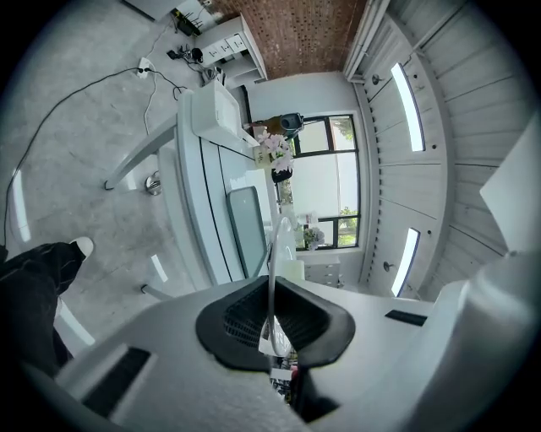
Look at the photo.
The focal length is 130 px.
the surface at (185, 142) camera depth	8.6 inches
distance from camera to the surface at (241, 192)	17.7 inches
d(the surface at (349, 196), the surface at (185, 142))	143.4 inches
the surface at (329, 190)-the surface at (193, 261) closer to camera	The surface at (193, 261)
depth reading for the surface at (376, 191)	97.7 inches
